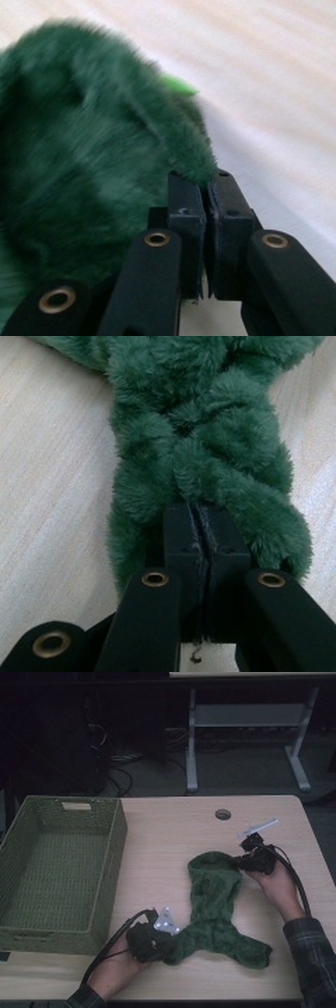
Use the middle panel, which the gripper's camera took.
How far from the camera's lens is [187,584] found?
0.08 m

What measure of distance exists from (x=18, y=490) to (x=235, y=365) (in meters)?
0.09

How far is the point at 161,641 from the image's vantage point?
2.13 inches

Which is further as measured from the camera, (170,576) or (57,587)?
(57,587)

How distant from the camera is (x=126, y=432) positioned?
0.312 ft

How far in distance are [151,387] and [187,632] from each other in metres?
0.07

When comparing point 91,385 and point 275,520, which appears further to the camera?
point 91,385

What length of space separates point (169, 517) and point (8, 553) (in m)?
0.06

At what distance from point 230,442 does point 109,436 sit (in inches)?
2.07

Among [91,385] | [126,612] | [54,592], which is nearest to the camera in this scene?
[126,612]

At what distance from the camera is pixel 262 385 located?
9.6cm

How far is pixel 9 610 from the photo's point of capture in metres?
0.10

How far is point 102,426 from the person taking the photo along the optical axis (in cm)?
12.5

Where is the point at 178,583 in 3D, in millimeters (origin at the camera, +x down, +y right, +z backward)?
(17, 2, -68)

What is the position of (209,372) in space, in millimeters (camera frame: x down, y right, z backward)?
(-38, 12, -93)

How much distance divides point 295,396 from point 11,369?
11.6cm

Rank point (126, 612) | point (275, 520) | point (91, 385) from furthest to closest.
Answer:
point (91, 385)
point (275, 520)
point (126, 612)

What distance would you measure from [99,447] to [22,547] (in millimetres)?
45

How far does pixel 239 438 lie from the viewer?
91mm

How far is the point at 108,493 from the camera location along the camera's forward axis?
0.12 m

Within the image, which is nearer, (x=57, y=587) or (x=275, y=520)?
(x=275, y=520)

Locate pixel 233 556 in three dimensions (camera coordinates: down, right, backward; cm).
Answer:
(1.2, 1.5, -7.4)

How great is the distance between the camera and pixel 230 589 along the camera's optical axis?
7.5cm
